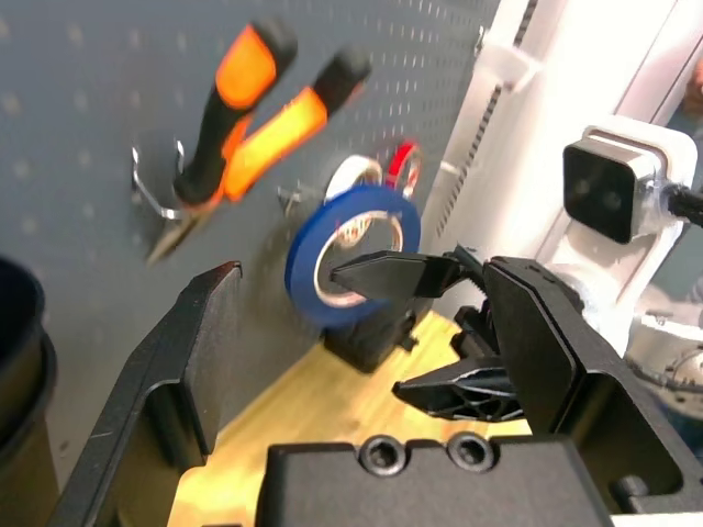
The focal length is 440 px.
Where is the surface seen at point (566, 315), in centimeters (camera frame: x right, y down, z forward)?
(4.9, 1.1, 9.7)

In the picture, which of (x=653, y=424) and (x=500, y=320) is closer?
(x=653, y=424)

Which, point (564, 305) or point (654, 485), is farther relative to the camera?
point (564, 305)

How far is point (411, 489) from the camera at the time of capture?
59mm

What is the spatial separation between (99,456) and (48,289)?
128mm

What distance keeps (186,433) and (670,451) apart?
0.283 ft

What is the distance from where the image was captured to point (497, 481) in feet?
0.20

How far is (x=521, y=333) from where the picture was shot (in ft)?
0.36

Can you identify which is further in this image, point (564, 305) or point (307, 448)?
point (564, 305)

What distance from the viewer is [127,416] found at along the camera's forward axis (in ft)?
0.23

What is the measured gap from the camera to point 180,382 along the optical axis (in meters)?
0.08

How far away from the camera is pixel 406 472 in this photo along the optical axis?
6.2 cm

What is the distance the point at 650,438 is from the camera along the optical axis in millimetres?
72

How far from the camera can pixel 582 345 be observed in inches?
3.47

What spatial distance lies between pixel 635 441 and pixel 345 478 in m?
0.05

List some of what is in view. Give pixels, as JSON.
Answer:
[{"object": "blue tape roll", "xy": [352, 251]}]

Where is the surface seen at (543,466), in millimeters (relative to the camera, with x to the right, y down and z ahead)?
(28, 29, 62)
